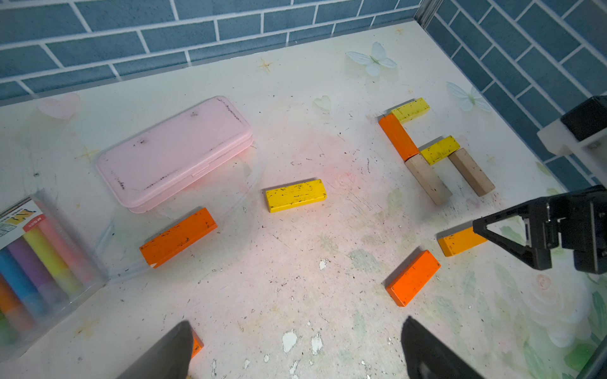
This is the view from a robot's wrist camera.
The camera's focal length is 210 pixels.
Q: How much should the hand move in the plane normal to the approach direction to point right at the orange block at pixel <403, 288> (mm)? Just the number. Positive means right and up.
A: (+148, -147)
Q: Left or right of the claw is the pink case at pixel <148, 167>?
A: left
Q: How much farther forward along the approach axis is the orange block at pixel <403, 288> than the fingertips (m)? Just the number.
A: 0.150
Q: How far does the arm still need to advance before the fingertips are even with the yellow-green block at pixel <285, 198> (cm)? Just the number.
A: 21.9
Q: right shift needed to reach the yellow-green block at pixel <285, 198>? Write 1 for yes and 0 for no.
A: 0
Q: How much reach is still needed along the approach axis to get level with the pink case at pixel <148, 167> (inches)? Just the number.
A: 8.1
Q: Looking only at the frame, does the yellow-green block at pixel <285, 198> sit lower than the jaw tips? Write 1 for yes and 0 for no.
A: 0
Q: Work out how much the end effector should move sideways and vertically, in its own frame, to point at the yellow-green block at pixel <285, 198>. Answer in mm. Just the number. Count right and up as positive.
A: (-17, -50)
